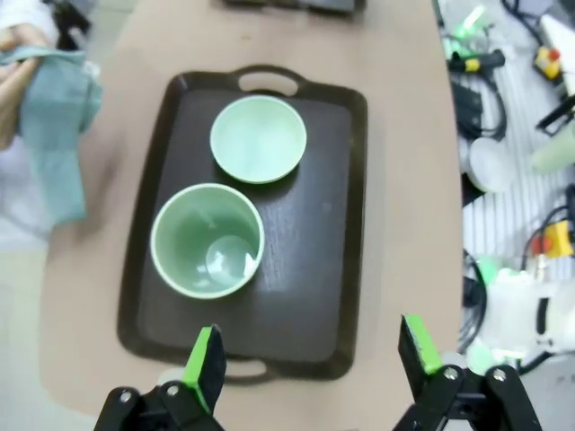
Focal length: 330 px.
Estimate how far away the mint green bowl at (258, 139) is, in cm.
39.2
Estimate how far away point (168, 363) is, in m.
0.350
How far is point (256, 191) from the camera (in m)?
0.418
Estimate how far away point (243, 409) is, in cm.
35.9
